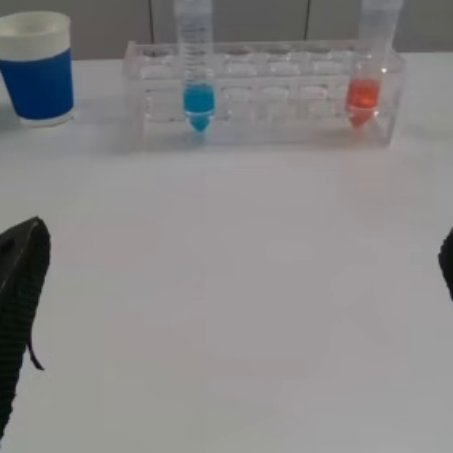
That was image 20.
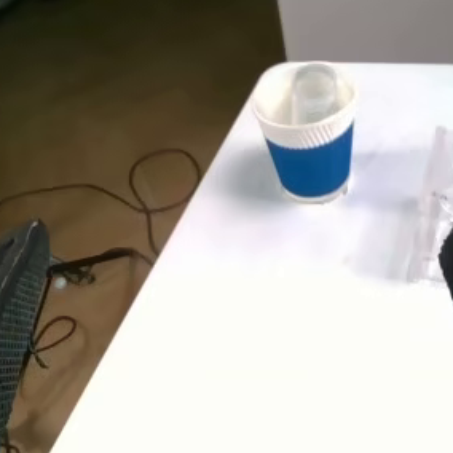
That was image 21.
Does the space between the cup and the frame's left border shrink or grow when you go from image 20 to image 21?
Grow.
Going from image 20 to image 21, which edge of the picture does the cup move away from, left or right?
Left.
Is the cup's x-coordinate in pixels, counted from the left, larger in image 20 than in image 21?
No.
